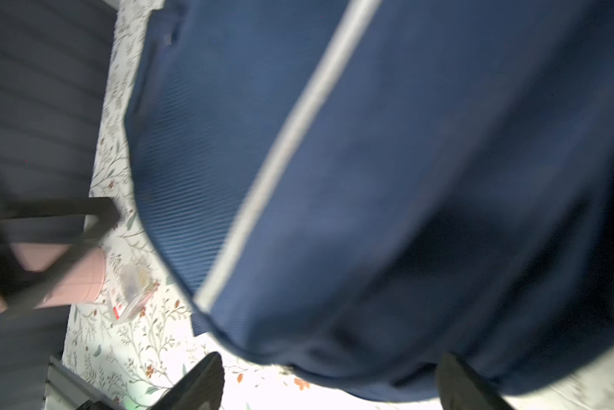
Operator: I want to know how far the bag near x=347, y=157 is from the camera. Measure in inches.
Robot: about 3.5 inches
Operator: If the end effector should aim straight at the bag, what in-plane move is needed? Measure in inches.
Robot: right: 0.2 inches and up: 2.6 inches
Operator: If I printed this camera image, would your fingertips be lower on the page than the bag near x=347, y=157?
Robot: yes
